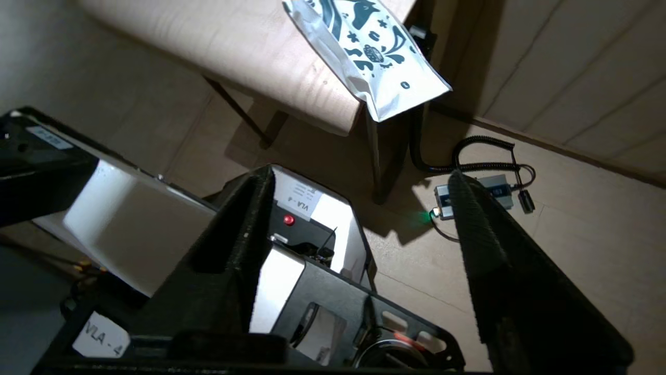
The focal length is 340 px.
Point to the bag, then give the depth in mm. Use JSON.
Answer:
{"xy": [363, 49], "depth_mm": 395}

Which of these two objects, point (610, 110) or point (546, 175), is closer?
point (610, 110)

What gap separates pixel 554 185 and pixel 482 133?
26.6 cm

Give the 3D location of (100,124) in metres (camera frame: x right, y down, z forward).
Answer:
(-1.015, -0.263, 1.440)

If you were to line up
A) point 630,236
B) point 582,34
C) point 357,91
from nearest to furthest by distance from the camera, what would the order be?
point 357,91 < point 582,34 < point 630,236

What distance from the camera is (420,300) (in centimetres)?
105.5

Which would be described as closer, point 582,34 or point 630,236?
point 582,34

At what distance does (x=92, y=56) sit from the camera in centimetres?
153.8

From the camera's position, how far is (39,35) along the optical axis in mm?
1631

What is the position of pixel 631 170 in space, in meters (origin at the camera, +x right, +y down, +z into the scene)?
(0.838, -0.042, 0.945)

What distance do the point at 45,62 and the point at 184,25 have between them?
1.651 metres

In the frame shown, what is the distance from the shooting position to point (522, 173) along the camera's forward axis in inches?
41.20

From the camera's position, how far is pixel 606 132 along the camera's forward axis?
831mm

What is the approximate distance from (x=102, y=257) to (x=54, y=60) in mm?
1847

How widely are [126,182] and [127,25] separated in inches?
14.14

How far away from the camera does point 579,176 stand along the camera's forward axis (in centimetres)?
100.6

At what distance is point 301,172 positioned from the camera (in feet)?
4.012

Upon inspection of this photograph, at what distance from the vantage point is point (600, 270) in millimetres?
945
